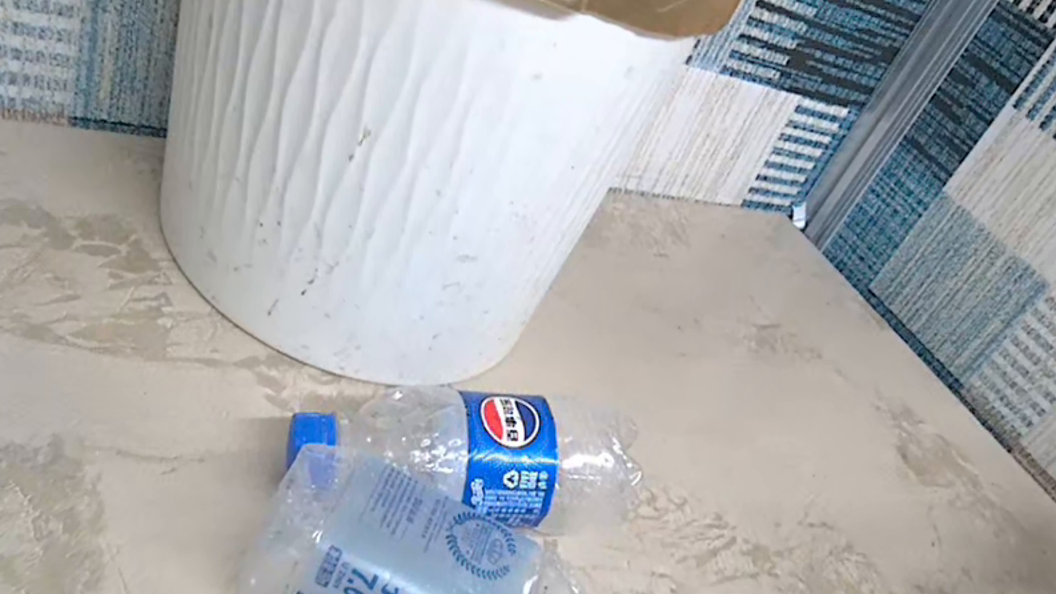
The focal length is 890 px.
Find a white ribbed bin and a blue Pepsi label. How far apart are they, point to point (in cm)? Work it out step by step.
White ribbed bin: pixel (406, 121), depth ≈ 36.1 cm
Blue Pepsi label: pixel (513, 449), depth ≈ 38.4 cm
Gap across the image ≈ 13.2 cm
Depth gap = 38.4 - 36.1 = 2.3 cm
Distance = sqrt(gap across the image^2 + depth gap^2) = sqrt(13.2^2 + 2.3^2) = 13.4 cm
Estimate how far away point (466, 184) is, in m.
0.382
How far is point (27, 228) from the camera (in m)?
0.437
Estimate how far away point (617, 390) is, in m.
0.549
